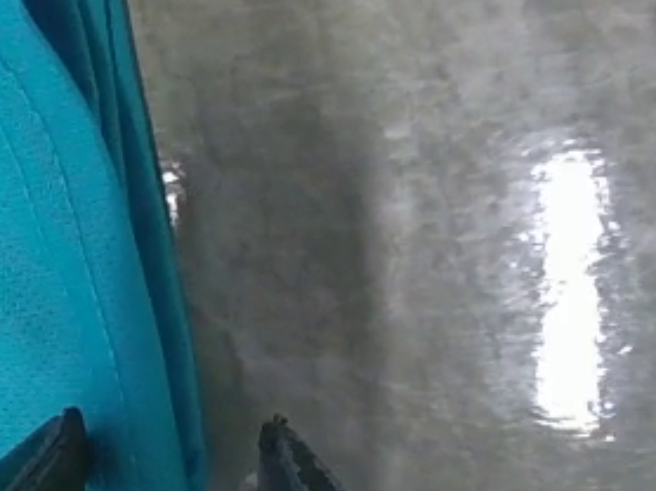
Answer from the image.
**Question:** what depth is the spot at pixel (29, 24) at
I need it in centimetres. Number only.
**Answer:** 13.6

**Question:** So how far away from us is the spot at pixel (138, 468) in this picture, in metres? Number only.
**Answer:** 0.148

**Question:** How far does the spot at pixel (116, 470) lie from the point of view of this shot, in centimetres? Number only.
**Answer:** 14.9

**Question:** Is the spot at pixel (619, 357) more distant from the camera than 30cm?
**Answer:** No.

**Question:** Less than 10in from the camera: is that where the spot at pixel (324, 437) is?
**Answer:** Yes.

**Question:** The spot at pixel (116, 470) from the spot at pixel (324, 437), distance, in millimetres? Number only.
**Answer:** 35

